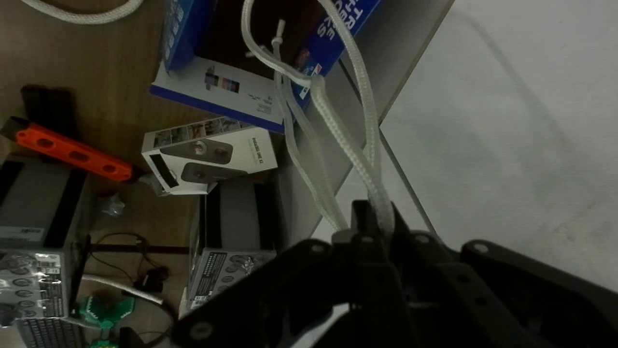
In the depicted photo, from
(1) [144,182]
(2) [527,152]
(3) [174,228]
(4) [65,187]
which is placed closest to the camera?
(2) [527,152]

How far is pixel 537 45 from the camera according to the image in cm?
27.4

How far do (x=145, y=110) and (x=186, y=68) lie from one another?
0.29 m

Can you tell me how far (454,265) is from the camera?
0.341ft

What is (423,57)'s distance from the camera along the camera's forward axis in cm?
39.7

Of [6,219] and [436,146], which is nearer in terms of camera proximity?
[436,146]

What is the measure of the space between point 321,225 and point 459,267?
490 millimetres

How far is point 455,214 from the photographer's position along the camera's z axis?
330 millimetres

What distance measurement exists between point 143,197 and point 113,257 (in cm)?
24.2

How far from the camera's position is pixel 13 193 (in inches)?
23.79

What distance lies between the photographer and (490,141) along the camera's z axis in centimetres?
30.4

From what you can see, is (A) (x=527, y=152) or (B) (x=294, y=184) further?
(B) (x=294, y=184)

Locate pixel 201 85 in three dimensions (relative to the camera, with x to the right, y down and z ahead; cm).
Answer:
(-12.8, -10.5, 41.2)

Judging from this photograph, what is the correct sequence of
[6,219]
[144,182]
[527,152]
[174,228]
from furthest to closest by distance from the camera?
[174,228] > [144,182] > [6,219] > [527,152]

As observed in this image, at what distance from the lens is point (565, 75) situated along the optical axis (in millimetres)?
252

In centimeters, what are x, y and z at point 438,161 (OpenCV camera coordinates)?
(12.9, -1.4, 35.8)

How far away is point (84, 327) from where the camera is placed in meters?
1.12

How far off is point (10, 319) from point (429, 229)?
0.78 metres

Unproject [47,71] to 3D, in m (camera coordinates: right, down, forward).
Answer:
(-0.423, -0.167, 0.567)

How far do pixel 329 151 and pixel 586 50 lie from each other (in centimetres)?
38.6

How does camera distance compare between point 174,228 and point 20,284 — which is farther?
point 174,228

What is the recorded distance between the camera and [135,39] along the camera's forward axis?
22.07 inches

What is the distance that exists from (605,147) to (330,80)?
45.3 cm
